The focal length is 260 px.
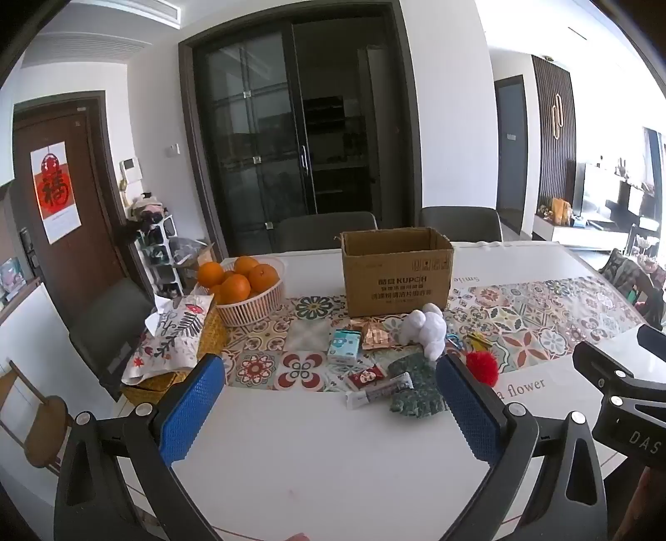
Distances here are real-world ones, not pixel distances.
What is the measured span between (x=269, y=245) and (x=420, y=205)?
116.7 cm

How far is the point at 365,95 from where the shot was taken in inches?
56.51

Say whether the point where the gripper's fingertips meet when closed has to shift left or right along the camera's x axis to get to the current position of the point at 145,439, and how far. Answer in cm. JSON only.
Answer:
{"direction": "left", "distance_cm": 5.2}

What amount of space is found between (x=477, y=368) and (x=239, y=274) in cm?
52.7

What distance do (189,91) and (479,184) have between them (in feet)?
7.122

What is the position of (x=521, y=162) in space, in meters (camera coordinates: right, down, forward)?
(2.538, -1.599, 2.397)

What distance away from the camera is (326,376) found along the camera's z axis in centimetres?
44.3

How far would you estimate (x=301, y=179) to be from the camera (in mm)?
1670

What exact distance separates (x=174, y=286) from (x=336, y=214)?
5.344 ft

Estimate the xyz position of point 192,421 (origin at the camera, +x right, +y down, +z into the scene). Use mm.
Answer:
(-50, 50, 72)

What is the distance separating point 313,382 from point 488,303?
0.461 meters

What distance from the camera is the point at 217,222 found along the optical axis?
1.830m

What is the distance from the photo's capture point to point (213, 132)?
1.499 m

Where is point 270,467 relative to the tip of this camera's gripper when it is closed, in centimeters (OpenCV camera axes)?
(-8.6, 23.5, 16.5)

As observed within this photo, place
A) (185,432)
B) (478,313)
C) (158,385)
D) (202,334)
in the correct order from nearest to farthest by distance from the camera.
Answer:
(185,432) < (158,385) < (202,334) < (478,313)

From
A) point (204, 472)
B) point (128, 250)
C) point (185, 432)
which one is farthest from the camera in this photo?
point (128, 250)

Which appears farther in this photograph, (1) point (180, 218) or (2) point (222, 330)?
(1) point (180, 218)

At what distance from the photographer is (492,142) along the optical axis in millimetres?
1299

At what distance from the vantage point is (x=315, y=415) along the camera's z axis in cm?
37.5

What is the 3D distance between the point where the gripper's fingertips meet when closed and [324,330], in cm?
42.9

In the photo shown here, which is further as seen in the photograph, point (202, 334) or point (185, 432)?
point (202, 334)

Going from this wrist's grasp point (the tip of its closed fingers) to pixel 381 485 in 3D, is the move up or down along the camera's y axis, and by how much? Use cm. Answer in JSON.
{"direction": "down", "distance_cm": 23.6}

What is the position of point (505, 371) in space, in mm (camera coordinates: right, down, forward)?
(328, 166, 376)

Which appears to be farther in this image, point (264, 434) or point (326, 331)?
point (326, 331)

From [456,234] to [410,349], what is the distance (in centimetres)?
62.6

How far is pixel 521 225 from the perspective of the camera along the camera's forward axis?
102.65 inches

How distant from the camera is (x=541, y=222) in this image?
205.9cm
